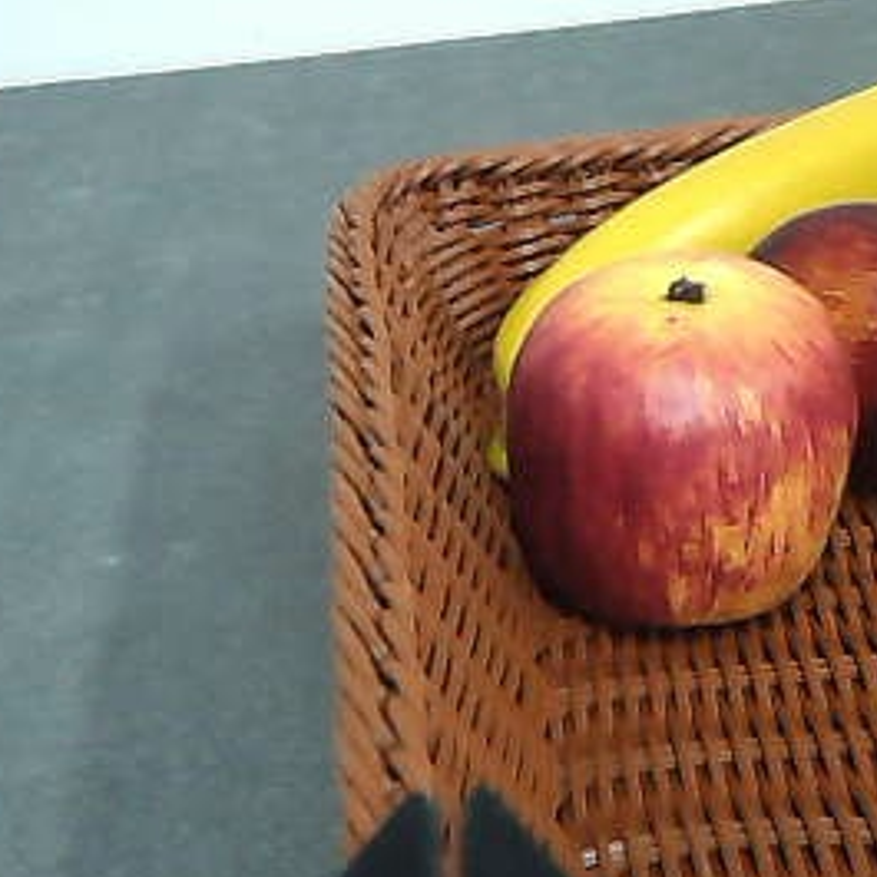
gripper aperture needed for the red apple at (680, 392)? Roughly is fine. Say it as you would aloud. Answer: Seven centimetres
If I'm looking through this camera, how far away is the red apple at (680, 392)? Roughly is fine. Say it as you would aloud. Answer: Twenty-seven centimetres
